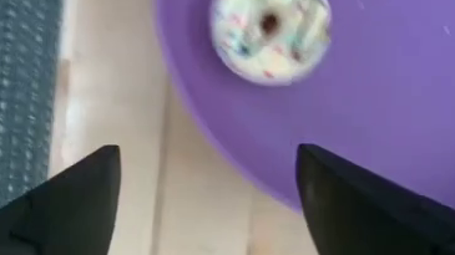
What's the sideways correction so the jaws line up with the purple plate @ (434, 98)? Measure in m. 0.098 meters right.
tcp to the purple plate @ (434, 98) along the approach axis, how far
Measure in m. 0.061 meters.
